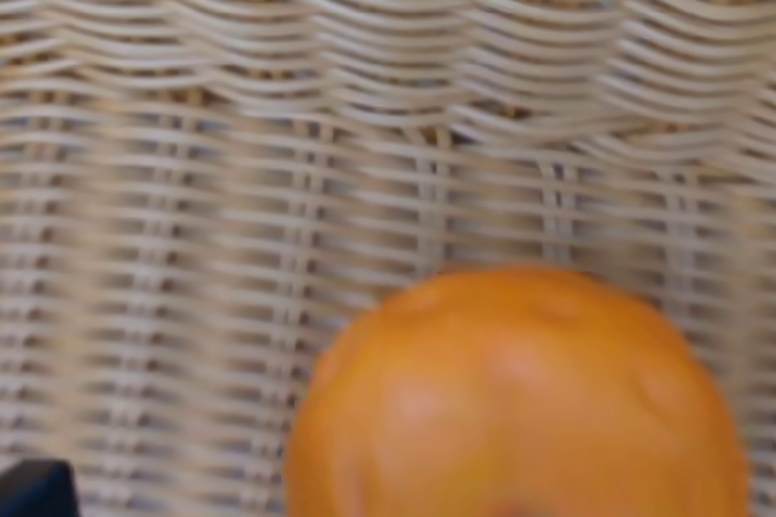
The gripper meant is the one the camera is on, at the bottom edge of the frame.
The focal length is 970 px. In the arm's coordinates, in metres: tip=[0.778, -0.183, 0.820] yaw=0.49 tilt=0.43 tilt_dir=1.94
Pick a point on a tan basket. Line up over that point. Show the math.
Tan basket: at (222, 112)
Going straight down, the gripper lands at: (463, 482)
Error right in the image ≈ -0.041 m
Error up in the image ≈ 0.061 m
Image right, in the arm's axes = (cos(yaw), sin(yaw)) = (cos(0.49), sin(0.49)) = (0.882, 0.471)
Image up, in the arm's axes = (-sin(yaw), cos(yaw)) = (-0.471, 0.882)
Move = error right × image right + error up × image up = -0.041 × (0.882, 0.471) + 0.061 × (-0.471, 0.882) = (-0.065, 0.034) m
Goal = tip + move = (0.778, -0.183) + (-0.065, 0.034) = (0.713, -0.149) m
Distance to move = √((-0.065)² + 0.034²) = 0.073 m
Lined up before the move (within 0.02 m)? 0.073 ≥ 0.02, so no
